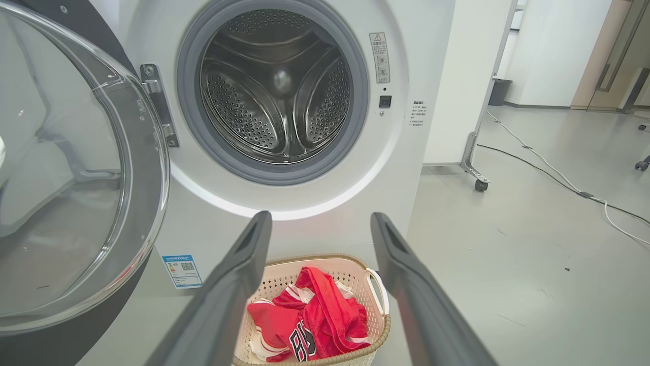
How much farther into the scene does pixel <597, 70> lie than pixel <218, 187>, in mm? Answer: 2023
Given pixel <589, 43> and pixel <300, 230>, return the one farther from the camera. Answer: pixel <589, 43>
What distance separates pixel <238, 228> from the camera, in mm? Answer: 557
need distance pixel <589, 43> to pixel <469, 99>
Report lengths in mm. Answer: 2704
How far away does pixel <415, 21> sit from the point where this was shot, in mm? Answer: 386
For the log: distance between pixel <218, 187> and pixel <597, 70>, in mm? Answer: 4044
Where along the depth axis is pixel <469, 99>, counting from the camera, in mm? Answer: 1112
